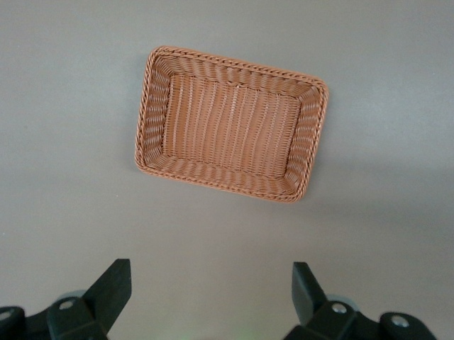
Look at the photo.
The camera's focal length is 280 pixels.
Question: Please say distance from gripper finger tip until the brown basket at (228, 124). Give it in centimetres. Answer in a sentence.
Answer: The gap from the gripper tips to the brown basket is around 45 cm.

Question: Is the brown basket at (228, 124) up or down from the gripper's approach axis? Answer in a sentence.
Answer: In the gripper's own frame, the vertical direction toward the brown basket at (228, 124) is up.

